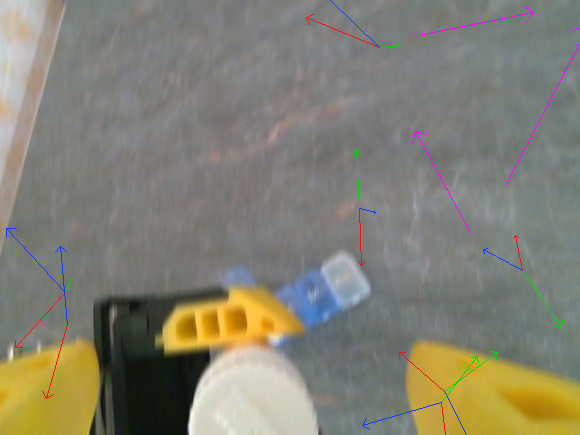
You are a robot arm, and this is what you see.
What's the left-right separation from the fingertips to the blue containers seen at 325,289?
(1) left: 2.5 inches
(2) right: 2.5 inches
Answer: 2
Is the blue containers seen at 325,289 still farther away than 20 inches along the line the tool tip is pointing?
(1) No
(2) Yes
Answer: 1
